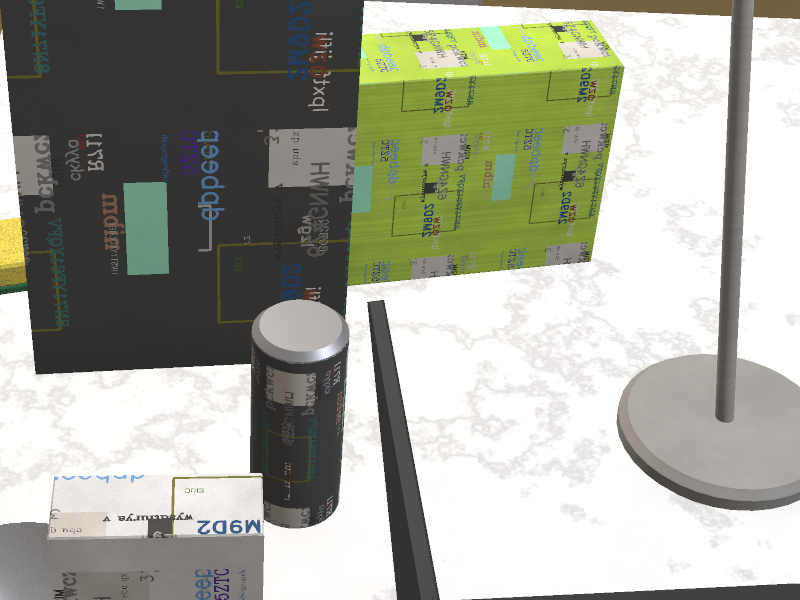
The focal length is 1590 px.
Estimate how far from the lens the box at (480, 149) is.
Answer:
Looks like 106.7 cm.
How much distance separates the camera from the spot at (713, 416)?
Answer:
100.1 cm.
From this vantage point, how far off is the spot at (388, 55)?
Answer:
The spot at (388, 55) sits about 104.4 cm away.
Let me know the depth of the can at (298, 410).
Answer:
Estimated at 86.3 cm.
